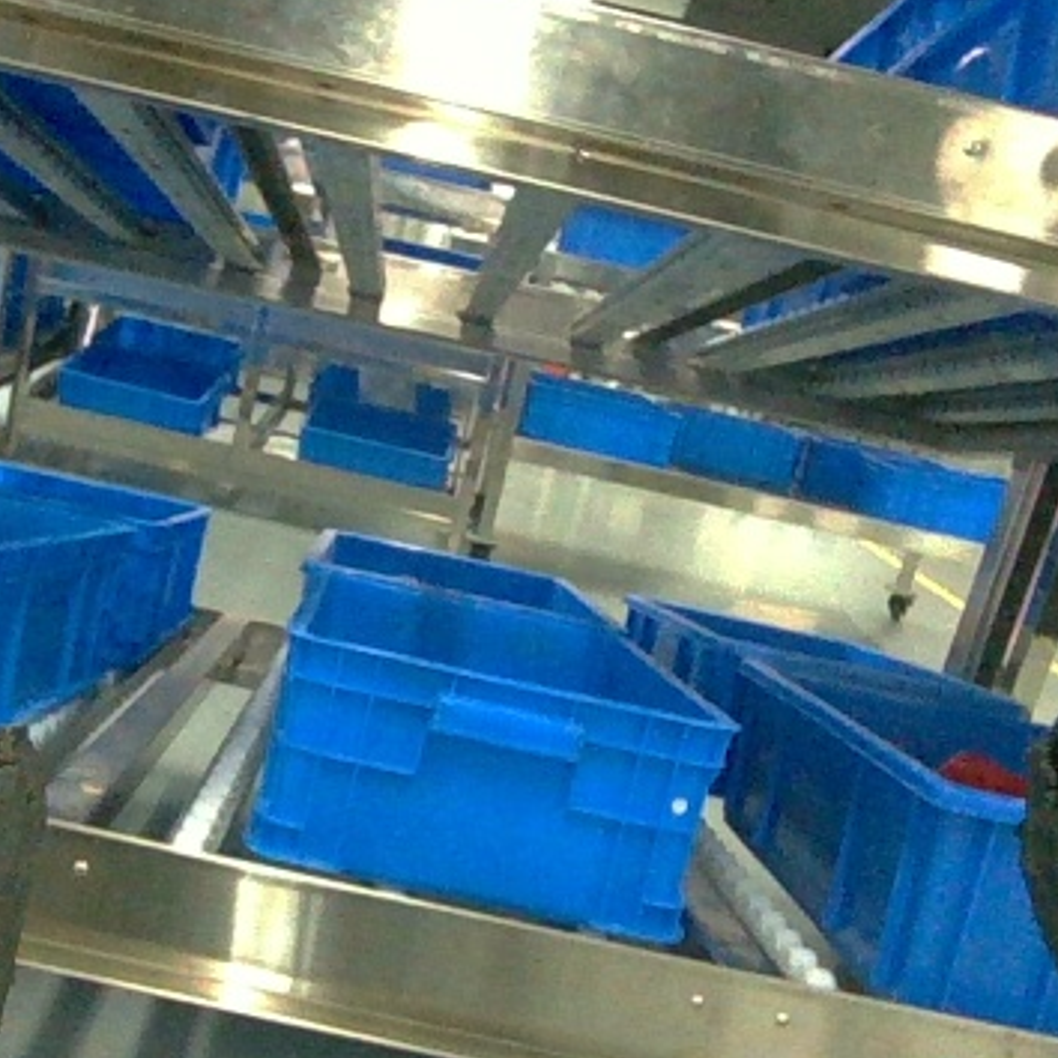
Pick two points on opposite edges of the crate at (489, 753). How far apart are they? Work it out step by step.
Physical span: about 29.2 cm
Edge pixels: (279, 708), (703, 800)
Span in the image = sqrt((703 - 279)^2 + (800 - 708)^2) = 434 px
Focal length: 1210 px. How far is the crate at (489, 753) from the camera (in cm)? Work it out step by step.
Depth = focal length * physical span / span in the image = 1210 * 29.2 / 434 = 81.4 cm
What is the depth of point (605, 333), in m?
1.440
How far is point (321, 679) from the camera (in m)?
0.813
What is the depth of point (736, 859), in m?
1.079
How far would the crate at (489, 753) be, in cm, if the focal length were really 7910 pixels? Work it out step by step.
Depth = focal length * physical span / span in the image = 7910 * 29.2 / 434 = 532.2 cm
